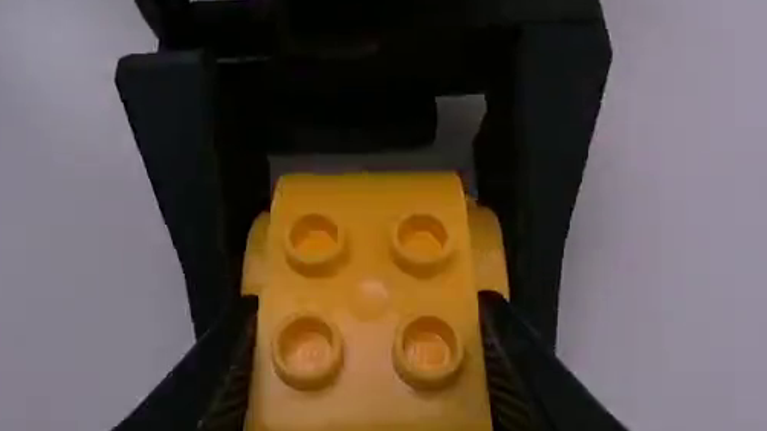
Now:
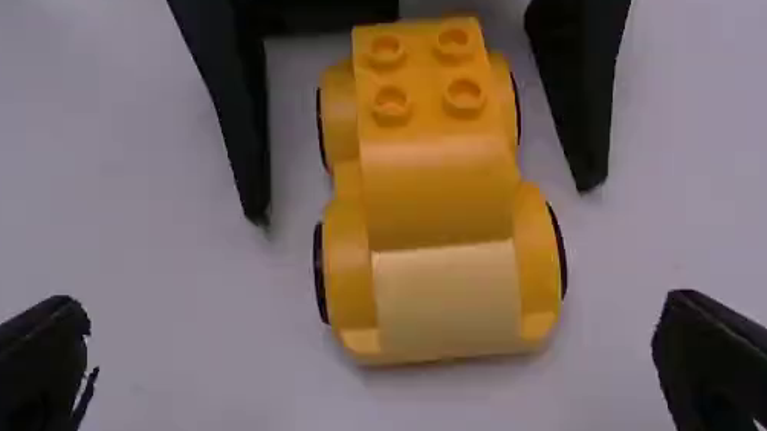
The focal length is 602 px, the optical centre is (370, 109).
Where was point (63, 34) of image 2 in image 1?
out of view
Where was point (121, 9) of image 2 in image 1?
[61, 118]
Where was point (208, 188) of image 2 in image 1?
[116, 374]
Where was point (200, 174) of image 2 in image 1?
[110, 353]
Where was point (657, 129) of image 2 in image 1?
[715, 313]
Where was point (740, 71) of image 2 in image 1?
out of view
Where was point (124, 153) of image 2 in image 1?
[23, 315]
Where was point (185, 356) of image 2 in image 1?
out of view
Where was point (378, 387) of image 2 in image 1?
out of view
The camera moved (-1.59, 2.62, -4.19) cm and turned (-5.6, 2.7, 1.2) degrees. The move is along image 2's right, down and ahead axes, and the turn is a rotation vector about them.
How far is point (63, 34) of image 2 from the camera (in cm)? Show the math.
Match in image 1: out of view, so can't triangulate
Estimated depth ≈ 23.6 cm
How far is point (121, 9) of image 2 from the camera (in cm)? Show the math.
Match in image 1: (61, 118)
Lens distortion: small
With the camera's turn undone = (61, 118) rotated by (5.6, -2.7, -1.2) degrees = (23, 65)
Parallax in x = 23 - 121 = -98 px
Pixels from centre = 23 - 370 = -347 px
Depth = (focal length × move right - pixels from centre × move ahead) / parallax = (602 × (-1.59) - (-347) × (-4.19)) / (-98) = (-957.18 - 1453.93) / (-98) = -2411.11 / (-98) = 24.6 cm
